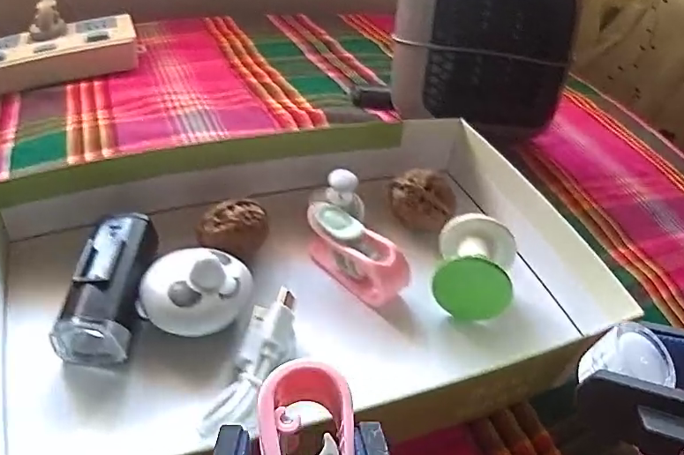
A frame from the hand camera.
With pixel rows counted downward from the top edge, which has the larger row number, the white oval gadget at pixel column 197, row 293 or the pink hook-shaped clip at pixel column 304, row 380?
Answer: The pink hook-shaped clip.
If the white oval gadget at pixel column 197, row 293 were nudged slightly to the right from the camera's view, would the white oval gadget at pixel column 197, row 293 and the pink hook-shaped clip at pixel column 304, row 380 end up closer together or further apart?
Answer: Closer together.
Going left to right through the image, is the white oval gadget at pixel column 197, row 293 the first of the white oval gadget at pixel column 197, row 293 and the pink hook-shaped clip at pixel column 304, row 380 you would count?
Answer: Yes.
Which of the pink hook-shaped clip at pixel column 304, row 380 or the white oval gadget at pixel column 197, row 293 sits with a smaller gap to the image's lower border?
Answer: The pink hook-shaped clip.
